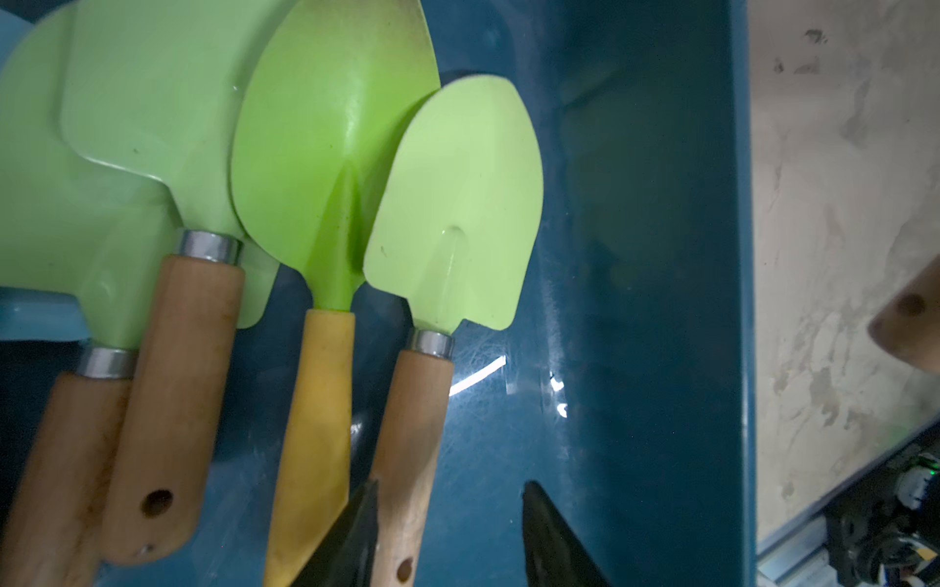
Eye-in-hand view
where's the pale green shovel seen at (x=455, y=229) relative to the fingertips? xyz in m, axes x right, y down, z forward [0.000, -0.071, 0.032]
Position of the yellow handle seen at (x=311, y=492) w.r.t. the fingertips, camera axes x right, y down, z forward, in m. [-0.047, 0.012, 0.011]
